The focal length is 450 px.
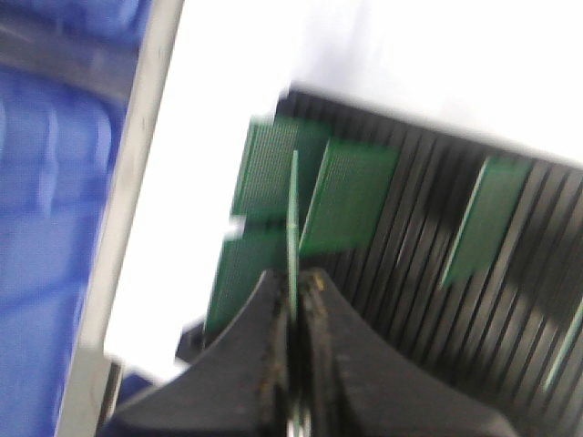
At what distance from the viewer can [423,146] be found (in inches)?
11.77

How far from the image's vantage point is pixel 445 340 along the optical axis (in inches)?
11.96

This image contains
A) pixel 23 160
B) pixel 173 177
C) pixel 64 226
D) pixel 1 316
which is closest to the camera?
pixel 23 160

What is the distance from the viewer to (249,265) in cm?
28.9

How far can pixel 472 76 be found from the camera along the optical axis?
30.8 cm

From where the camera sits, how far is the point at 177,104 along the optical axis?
38.4cm

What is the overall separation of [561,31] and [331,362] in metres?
0.30

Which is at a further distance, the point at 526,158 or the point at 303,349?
the point at 526,158

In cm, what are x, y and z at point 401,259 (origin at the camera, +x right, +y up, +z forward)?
(7.6, -4.2, 31.2)

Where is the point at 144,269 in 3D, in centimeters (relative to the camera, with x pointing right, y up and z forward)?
(-13.2, -6.3, 40.0)

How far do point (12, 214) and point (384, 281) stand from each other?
24.6cm

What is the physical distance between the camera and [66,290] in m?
0.36

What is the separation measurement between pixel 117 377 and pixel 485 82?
0.44 meters

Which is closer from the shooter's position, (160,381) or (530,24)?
(530,24)

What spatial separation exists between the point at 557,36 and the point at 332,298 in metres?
0.27

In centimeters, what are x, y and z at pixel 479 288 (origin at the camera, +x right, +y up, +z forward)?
(12.2, -5.9, 29.3)

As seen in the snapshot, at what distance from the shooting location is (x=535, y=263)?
0.27 metres

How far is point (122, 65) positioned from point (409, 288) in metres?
0.28

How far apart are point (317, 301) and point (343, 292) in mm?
231

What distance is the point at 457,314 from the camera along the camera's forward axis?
0.985 feet

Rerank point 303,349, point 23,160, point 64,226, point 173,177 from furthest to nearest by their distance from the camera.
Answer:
point 173,177 > point 64,226 > point 23,160 > point 303,349

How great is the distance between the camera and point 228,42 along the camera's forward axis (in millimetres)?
366

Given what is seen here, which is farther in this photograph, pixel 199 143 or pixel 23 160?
pixel 199 143
